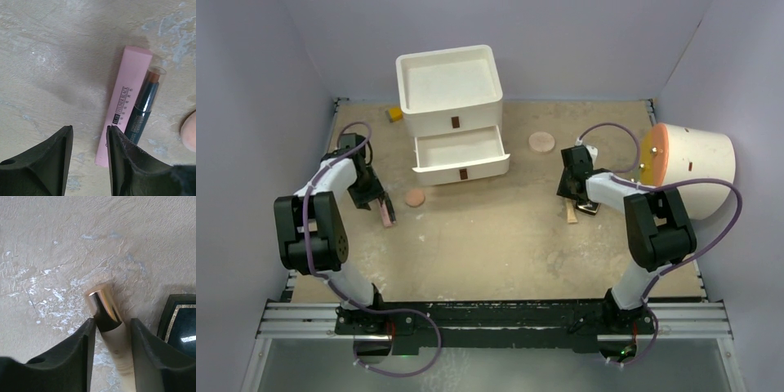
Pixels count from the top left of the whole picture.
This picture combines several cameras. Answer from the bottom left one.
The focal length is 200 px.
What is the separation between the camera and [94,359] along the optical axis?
0.163m

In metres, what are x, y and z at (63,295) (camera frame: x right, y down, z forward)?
(-0.025, 0.001, 0.152)

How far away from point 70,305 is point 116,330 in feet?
0.130

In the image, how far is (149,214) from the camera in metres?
0.131

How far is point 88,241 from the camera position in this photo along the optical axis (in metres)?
0.140

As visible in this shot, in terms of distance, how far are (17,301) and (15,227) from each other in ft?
0.175

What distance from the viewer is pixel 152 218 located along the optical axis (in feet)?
0.429

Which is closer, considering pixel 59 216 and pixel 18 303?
pixel 59 216

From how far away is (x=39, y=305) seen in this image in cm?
15.7

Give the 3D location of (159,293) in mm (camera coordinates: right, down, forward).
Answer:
(44, 0, 142)

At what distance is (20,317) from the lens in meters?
0.161

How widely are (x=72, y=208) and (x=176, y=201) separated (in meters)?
0.067

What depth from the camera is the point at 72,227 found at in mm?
139

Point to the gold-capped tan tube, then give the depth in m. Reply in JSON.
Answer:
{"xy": [106, 308], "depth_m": 0.140}

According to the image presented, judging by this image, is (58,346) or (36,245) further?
(36,245)

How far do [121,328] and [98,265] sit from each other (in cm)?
4.8

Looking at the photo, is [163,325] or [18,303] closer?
[163,325]

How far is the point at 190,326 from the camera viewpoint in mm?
126
